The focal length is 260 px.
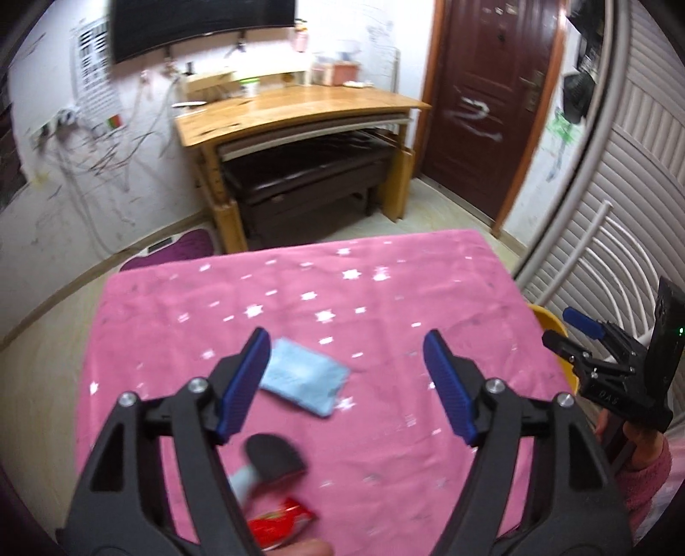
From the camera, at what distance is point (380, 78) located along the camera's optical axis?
161.0cm

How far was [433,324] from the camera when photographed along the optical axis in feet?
0.964

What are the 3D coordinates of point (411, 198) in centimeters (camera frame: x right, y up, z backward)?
(51.9, 56.7, -198.1)

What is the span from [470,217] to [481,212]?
10.1 cm

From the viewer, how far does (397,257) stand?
365 millimetres

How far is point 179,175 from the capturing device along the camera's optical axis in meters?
1.330

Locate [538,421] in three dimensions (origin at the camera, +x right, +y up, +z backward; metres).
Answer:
(0.063, -0.049, -0.058)

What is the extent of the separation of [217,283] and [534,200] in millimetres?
1830

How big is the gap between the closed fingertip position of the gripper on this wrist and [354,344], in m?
0.151

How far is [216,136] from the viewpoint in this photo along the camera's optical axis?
2.394ft

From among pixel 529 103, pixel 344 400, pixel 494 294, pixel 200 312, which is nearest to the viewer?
pixel 344 400

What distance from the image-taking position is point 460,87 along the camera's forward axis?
1446mm

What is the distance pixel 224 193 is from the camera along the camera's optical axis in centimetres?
98.6

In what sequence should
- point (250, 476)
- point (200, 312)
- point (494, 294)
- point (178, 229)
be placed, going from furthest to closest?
1. point (178, 229)
2. point (494, 294)
3. point (200, 312)
4. point (250, 476)

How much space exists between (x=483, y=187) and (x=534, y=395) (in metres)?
1.871

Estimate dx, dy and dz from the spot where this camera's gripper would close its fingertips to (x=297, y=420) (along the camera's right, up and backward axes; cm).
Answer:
(-4.5, -10.6, -8.5)

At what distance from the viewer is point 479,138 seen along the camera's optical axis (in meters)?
1.545

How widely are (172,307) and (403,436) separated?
308mm

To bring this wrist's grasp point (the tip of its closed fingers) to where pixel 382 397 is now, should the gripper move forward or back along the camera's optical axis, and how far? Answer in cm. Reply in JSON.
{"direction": "forward", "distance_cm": 10.6}

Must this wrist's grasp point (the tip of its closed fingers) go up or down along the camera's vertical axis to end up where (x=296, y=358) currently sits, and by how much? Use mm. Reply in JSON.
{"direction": "down", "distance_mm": 52}

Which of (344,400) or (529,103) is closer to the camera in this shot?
(344,400)

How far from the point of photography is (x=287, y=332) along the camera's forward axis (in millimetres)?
279

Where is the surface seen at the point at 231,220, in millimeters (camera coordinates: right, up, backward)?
(-485, 215, -1034)

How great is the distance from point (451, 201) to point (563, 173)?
101.0 cm

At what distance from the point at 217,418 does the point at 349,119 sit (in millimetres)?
1262

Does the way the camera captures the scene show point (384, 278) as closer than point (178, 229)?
Yes

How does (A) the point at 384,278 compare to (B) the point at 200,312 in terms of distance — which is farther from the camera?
(A) the point at 384,278
